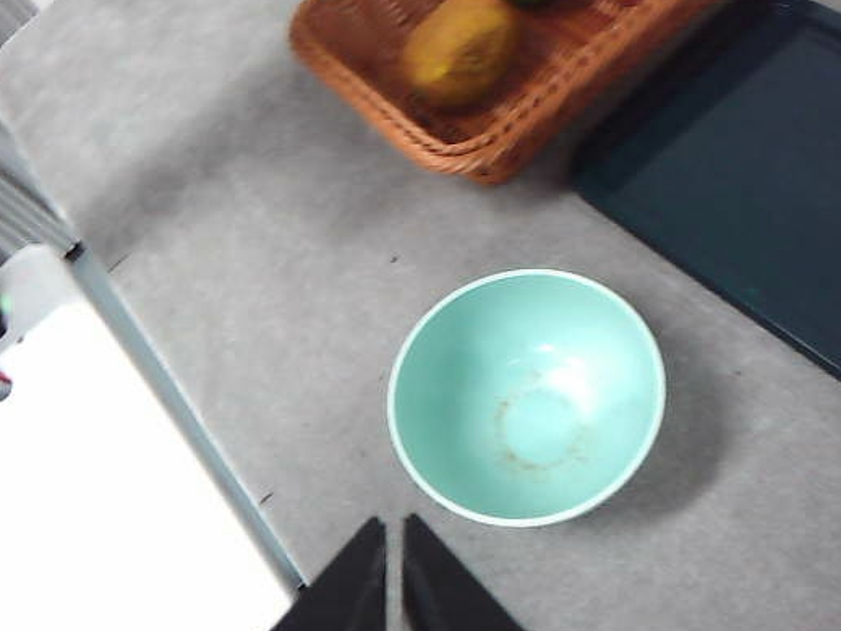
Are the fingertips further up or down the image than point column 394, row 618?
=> The fingertips are further up in the image.
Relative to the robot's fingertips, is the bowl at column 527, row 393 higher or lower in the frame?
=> In the frame, the bowl at column 527, row 393 appears higher than the robot's fingertips.
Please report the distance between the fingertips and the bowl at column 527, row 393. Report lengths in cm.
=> Around 26.1 cm to the bowl.
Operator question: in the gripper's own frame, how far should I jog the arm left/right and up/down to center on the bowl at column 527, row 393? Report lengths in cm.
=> Shift 7.0 cm right and 7.7 cm down.
